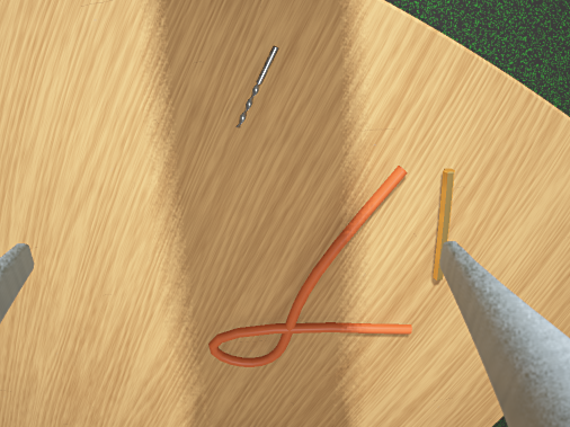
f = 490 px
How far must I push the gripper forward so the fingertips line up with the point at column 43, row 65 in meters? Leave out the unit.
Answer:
0.169
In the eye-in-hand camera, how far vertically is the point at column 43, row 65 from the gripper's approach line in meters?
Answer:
up: 0.012
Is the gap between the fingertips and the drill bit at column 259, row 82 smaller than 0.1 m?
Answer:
No.
